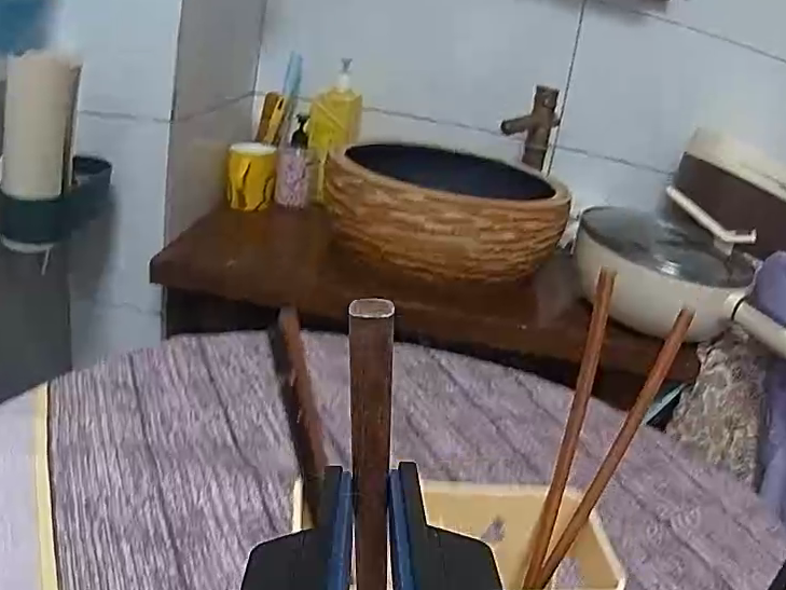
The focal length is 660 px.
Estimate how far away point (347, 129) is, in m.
1.18
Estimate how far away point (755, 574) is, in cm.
47.1
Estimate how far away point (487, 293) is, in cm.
94.8
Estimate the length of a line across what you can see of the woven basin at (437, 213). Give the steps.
True size ≈ 34.4 cm
Edges: (326, 186), (558, 240)
Size in the image = √((558 - 326)² + (240 - 186)²) = 238 px
